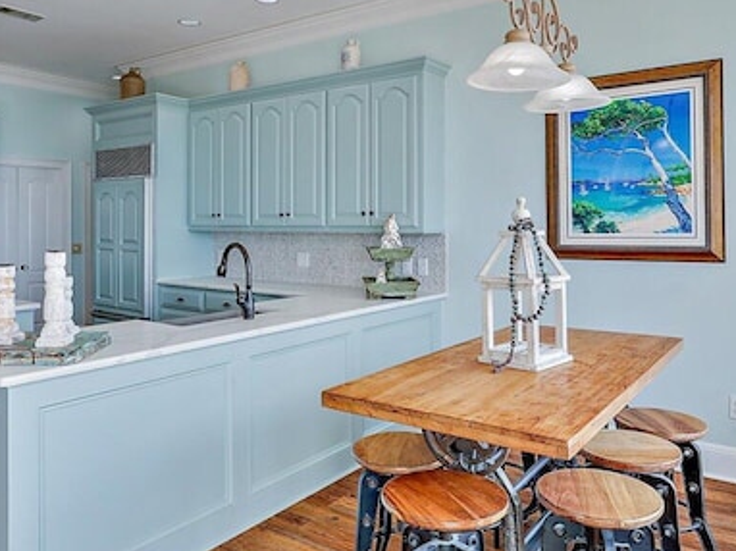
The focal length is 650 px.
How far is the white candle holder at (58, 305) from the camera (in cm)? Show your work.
Endpoints: (64, 251), (55, 349)
Physical size ≈ 32.6 cm
Apparent size = sqrt((64 - 55)^2 + (349 - 251)^2) = 98 px
Distance = focal length * physical size / apparent size = 650 * 32.6 / 98 = 216.2 cm
